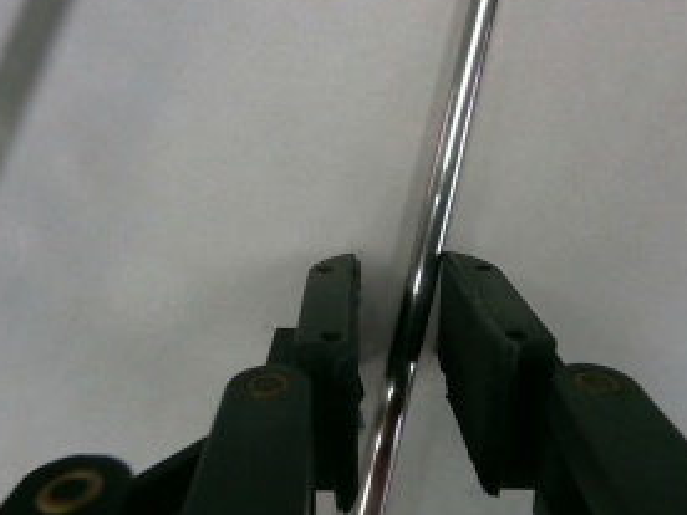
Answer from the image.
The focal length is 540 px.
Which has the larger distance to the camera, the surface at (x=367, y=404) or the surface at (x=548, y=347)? surface at (x=367, y=404)
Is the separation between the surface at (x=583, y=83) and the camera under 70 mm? nope
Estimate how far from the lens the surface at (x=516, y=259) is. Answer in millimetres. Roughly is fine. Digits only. 110
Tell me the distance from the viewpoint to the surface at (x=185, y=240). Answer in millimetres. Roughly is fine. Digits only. 109
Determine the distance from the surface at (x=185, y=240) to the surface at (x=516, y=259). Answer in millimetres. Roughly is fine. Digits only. 67
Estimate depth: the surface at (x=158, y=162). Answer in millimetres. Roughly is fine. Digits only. 108
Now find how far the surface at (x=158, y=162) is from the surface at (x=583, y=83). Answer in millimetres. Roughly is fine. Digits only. 86
